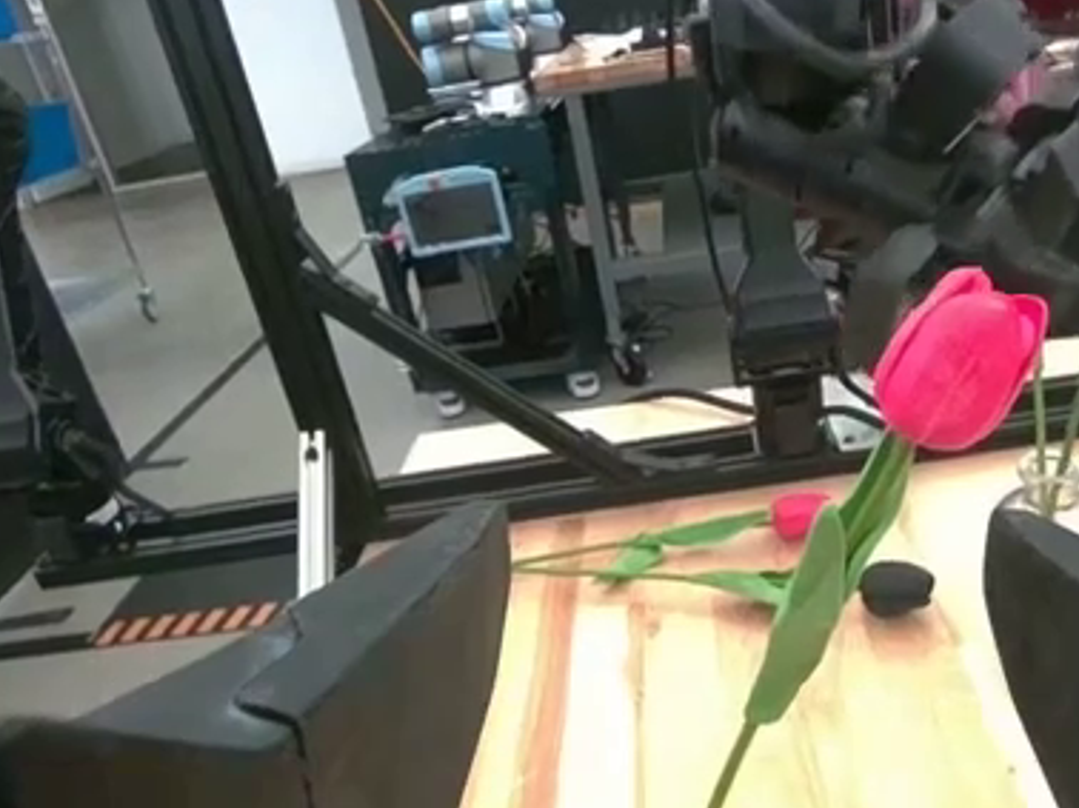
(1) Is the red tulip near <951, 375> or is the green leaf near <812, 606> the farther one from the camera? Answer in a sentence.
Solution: Looking at the red tulip near <951, 375> and the green leaf near <812, 606>, the one further back is the green leaf.
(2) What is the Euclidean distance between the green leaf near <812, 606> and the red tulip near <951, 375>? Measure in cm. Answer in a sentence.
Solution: The actual distance between the green leaf near <812, 606> and the red tulip near <951, 375> is close to 7.8cm.
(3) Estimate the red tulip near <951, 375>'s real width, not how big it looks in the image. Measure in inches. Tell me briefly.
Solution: The red tulip near <951, 375> measures 1.3in across.
